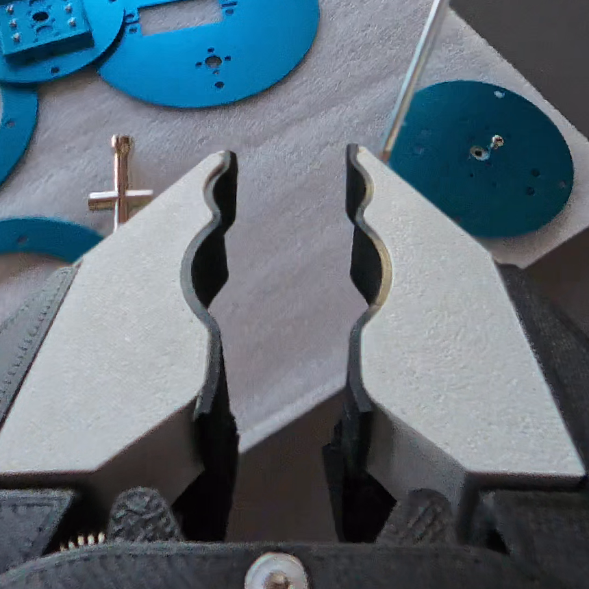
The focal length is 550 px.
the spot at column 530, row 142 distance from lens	9 inches
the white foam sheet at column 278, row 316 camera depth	8 inches
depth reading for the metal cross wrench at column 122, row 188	9 inches
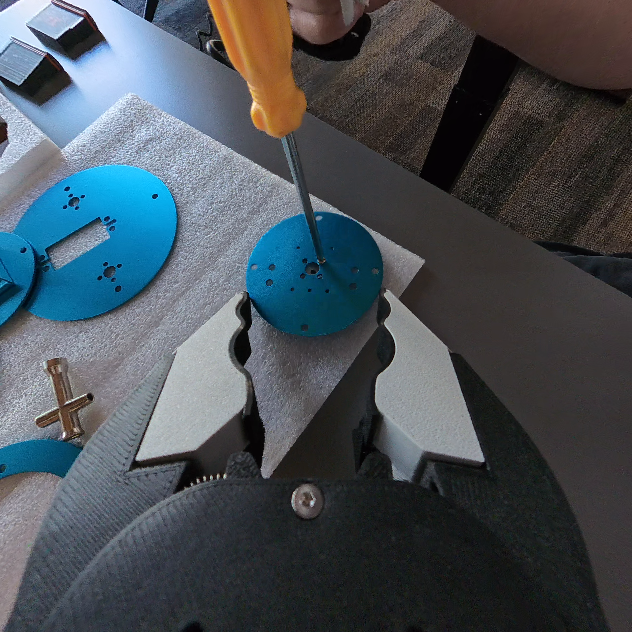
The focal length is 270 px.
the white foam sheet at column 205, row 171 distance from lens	8 inches
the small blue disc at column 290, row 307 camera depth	6 inches
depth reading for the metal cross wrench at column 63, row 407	6 inches
